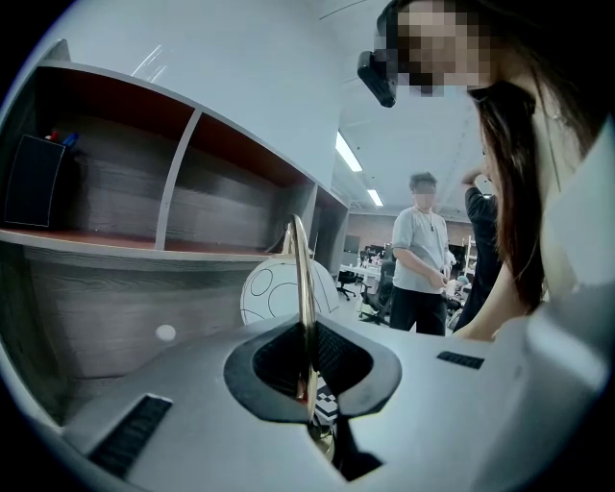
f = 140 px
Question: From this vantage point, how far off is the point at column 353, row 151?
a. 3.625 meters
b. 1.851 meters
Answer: b

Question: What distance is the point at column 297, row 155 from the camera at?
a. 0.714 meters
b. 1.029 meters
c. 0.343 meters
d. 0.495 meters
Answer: d

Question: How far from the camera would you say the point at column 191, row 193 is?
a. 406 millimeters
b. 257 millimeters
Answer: b

